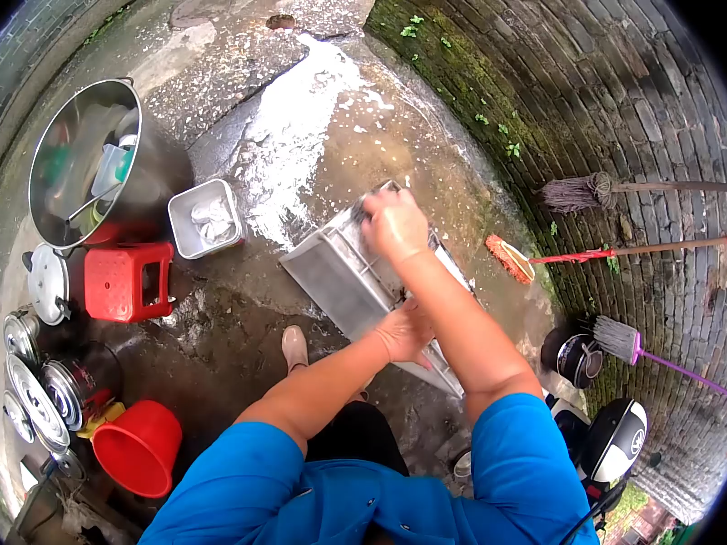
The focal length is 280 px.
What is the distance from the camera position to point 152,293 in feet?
3.299

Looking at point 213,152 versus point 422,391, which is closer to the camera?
point 213,152

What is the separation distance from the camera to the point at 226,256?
993 mm

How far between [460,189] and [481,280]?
0.450m

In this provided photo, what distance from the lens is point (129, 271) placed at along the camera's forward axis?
660 millimetres

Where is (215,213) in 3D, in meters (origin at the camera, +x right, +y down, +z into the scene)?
(-0.502, -0.208, 0.849)

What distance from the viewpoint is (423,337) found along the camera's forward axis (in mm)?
450

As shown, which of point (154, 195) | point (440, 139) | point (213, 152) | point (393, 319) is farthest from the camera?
point (440, 139)

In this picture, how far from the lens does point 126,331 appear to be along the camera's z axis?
0.892 meters

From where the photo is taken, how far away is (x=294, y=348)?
104.7 centimetres

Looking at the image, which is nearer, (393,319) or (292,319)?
(393,319)

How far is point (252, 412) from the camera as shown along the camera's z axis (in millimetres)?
269

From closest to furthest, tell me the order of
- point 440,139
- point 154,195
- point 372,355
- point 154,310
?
point 372,355 → point 154,195 → point 154,310 → point 440,139

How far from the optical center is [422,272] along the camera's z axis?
1.189 ft

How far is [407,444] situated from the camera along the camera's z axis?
1.246 metres

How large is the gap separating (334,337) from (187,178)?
876 millimetres

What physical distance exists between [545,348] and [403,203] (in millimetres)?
1643

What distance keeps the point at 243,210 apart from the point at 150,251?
0.401 metres

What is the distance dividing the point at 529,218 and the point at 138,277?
1692mm

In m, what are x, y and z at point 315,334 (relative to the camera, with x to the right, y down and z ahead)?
(-0.196, 0.254, 1.115)

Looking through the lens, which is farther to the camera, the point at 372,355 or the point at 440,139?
the point at 440,139

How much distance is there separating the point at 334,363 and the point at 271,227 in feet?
2.648

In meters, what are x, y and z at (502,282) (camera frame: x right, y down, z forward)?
(0.728, 0.047, 1.339)
